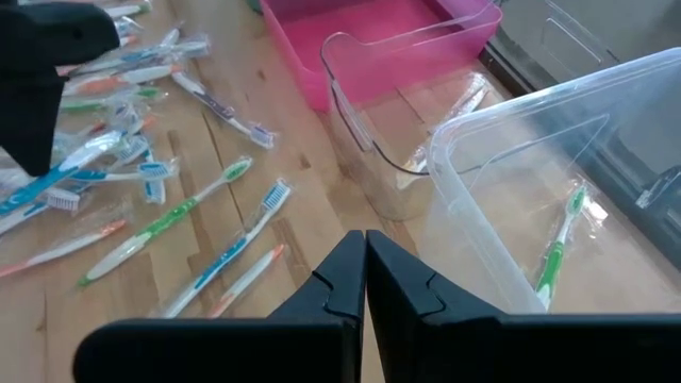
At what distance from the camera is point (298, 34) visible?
1.561 feet

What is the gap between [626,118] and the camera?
1.000 feet

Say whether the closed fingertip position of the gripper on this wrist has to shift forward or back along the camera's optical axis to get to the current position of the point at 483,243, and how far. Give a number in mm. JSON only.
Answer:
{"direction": "forward", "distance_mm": 76}

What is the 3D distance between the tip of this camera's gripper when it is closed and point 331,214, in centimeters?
23.7

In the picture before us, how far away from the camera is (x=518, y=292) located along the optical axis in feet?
0.559

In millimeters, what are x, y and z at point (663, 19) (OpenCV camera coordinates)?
(272, -142, 287)

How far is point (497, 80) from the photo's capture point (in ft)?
1.443

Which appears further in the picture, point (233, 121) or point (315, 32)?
point (315, 32)

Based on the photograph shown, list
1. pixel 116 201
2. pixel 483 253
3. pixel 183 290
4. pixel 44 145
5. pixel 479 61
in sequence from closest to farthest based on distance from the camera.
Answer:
pixel 483 253
pixel 44 145
pixel 183 290
pixel 116 201
pixel 479 61

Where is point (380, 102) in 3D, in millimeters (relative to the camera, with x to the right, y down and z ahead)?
(51, -105, 418)

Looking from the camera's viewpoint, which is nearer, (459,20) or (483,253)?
(483,253)

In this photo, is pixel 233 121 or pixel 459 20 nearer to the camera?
pixel 233 121

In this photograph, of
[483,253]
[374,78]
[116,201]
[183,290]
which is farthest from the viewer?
[374,78]

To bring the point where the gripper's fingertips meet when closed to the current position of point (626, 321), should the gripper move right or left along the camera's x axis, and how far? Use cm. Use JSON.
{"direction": "right", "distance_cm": 1.9}

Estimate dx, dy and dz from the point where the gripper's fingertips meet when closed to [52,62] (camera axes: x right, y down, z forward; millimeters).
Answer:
(-176, -93, 90)

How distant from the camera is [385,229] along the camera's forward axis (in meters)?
0.339

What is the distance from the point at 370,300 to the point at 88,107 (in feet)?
1.437

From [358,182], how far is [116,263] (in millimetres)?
239

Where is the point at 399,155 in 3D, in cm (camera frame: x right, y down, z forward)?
(6.8, -3.7, 38.1)

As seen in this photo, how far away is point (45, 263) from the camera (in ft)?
1.014

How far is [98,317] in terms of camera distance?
289 millimetres

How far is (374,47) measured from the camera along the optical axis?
1.150ft

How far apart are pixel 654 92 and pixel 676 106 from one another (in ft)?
0.097

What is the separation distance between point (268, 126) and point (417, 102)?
0.180 meters

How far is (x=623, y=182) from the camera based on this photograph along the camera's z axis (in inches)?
13.82

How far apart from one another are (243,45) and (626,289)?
20.00 inches

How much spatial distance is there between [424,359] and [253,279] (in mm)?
268
